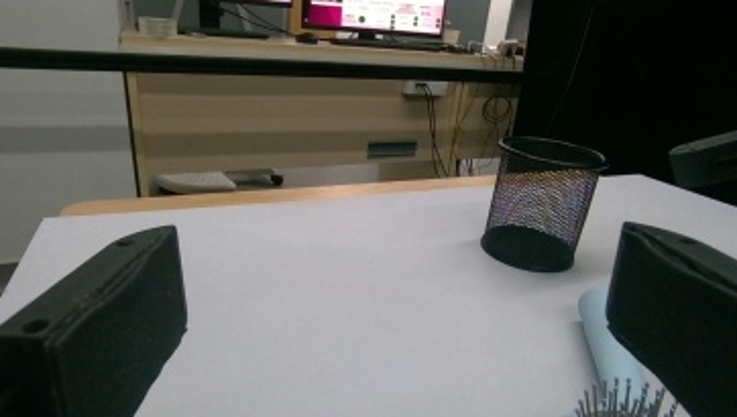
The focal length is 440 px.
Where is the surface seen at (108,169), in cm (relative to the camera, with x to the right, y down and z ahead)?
(-79.2, -11.8, 131.0)

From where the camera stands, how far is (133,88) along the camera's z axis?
1.283 meters

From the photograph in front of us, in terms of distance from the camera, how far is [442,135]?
1797 millimetres

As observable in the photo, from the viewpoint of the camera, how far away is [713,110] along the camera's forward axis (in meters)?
1.305

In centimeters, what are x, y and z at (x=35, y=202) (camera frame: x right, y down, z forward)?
(-98.6, -1.8, 125.7)

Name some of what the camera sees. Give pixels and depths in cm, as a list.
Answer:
- cup (538, 206): 36.5 cm

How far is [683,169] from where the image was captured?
0.276m

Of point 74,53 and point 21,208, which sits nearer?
point 74,53

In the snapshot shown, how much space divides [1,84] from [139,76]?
0.339m

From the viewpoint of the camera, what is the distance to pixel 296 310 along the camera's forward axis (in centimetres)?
29.9

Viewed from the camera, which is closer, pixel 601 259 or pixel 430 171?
pixel 601 259

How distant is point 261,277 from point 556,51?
1.497 meters

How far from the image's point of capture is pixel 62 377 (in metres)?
0.052

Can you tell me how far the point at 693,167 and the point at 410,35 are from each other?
1.787 meters

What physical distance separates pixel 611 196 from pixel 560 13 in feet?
3.605

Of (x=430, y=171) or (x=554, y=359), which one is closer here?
(x=554, y=359)

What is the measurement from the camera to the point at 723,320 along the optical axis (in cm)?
6.9

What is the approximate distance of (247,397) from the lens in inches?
8.82
